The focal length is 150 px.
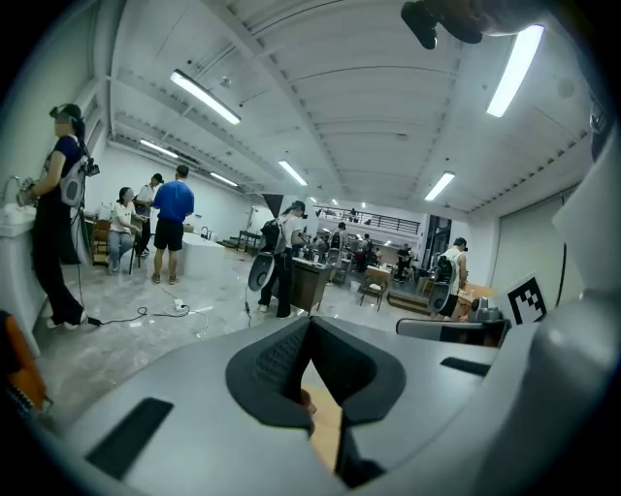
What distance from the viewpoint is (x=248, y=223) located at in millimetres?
5880

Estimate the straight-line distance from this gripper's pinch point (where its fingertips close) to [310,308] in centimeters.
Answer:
204.6

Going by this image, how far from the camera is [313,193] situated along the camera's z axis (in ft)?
16.129

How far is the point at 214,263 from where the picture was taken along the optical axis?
270.3 cm

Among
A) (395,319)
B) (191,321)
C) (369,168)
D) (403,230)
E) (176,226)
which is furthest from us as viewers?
(403,230)

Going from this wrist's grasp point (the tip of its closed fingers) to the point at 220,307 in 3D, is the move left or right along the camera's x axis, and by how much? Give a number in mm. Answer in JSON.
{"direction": "left", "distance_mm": 1164}

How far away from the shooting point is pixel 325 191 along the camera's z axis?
4.830 metres

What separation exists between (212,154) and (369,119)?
451.6 centimetres

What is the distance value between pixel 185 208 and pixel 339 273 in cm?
416.0

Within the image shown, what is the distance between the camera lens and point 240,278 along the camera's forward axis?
292.2cm

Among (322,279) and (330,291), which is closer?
(322,279)

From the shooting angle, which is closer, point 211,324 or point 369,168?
point 211,324

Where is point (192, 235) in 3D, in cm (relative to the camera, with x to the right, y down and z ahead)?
(-284.2, -23.5, 303.4)

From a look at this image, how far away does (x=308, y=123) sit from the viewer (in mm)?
1964

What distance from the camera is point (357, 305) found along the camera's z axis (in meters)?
2.905

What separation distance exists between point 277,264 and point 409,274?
5292mm

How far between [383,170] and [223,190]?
225.07 inches

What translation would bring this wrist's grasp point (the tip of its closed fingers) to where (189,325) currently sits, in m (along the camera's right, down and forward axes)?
(-1.229, 0.762, 1.037)

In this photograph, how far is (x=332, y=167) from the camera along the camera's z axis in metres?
3.269

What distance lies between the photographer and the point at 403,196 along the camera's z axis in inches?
159.05

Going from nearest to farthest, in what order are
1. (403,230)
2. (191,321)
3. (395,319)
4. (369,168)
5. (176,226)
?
(191,321) → (176,226) → (395,319) → (369,168) → (403,230)

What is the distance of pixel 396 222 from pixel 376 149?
330.7 cm

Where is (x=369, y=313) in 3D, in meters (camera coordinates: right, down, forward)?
(1.172, 1.335, 2.616)

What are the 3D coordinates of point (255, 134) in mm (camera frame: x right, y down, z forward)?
(-1152, -2401, 2613)

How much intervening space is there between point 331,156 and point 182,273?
153.03 inches

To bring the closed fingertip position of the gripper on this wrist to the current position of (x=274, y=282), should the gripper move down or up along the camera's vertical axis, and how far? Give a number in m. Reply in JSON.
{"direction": "down", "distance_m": 0.447}

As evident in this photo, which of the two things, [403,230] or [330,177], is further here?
[403,230]
